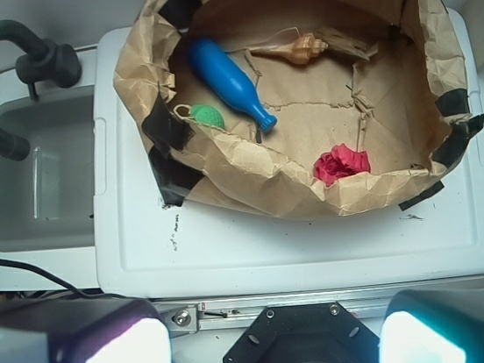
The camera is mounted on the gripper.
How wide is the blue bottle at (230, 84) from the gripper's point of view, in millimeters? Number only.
35

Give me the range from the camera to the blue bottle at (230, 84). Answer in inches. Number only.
10.8

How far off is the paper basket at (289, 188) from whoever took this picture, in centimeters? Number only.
18.4

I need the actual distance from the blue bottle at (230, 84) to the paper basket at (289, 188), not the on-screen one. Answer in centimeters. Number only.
14.9

